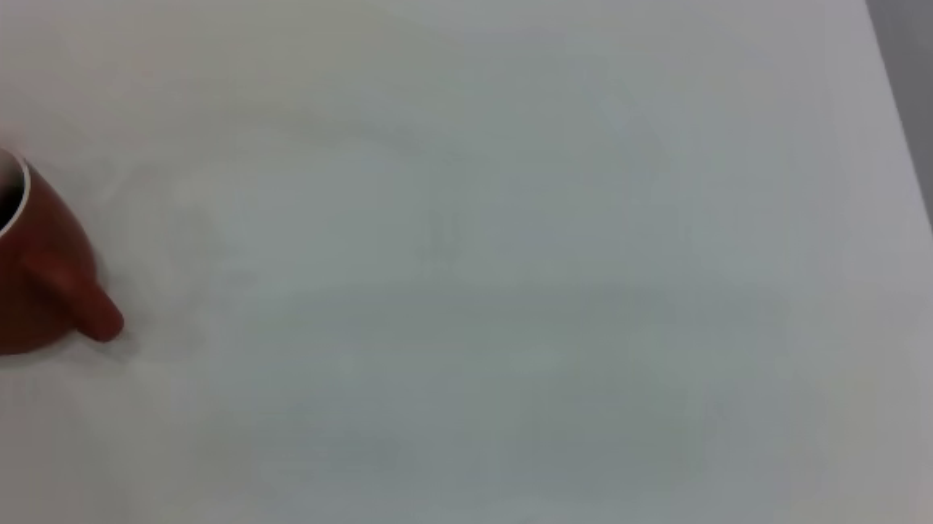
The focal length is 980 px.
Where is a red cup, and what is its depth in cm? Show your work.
Location: (13, 289)
Edges: (36, 171), (36, 350)
Size in pixels = 350 - 171 = 179 px
Actual size ≈ 9.8 cm
Distance from the camera = focal length * actual size / size in pixels = 980 * 9.8 / 179 = 53.7 cm
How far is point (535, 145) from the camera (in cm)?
61.3
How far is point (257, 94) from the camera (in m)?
0.63
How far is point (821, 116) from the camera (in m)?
0.62
